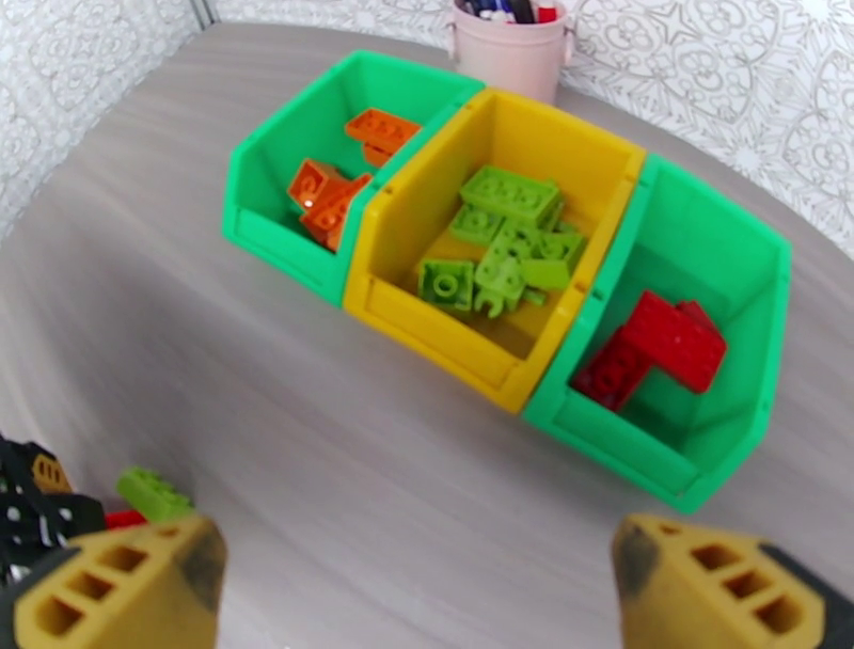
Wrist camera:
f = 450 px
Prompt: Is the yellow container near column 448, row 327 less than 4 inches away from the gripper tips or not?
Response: No.

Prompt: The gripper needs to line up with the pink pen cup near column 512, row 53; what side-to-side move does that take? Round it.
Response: Relative to the jaws, the side-to-side position of the pink pen cup near column 512, row 53 is 6 centimetres right.

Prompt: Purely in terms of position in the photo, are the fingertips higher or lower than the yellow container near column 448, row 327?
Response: In the photo, the fingertips appear lower than the yellow container near column 448, row 327.

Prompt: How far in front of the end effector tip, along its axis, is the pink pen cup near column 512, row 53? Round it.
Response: The gripper's remaining advance to be level with the pink pen cup near column 512, row 53 is 28 centimetres.

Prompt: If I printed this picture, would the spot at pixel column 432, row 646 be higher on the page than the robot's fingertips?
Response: No.

